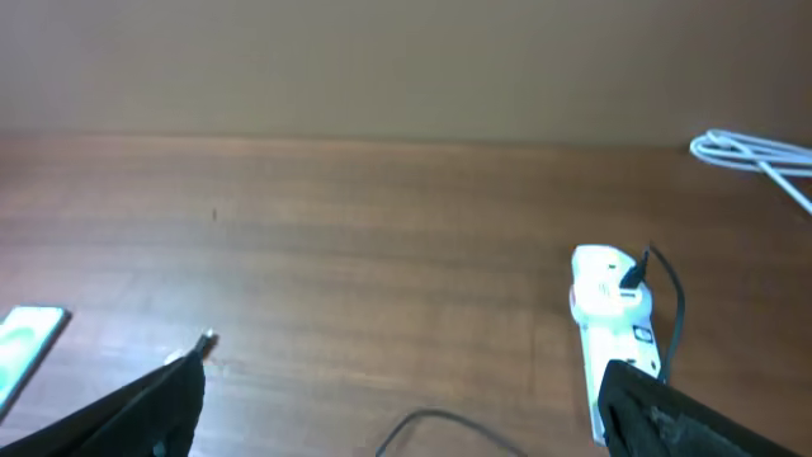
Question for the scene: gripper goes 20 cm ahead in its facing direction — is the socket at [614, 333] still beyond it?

Yep.

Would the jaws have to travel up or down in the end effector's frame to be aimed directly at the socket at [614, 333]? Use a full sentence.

In the gripper frame, the vertical direction toward the socket at [614, 333] is down.

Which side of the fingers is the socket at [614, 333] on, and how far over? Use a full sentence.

To be in line with the socket at [614, 333], the fingertips should slide 8.1 in right.

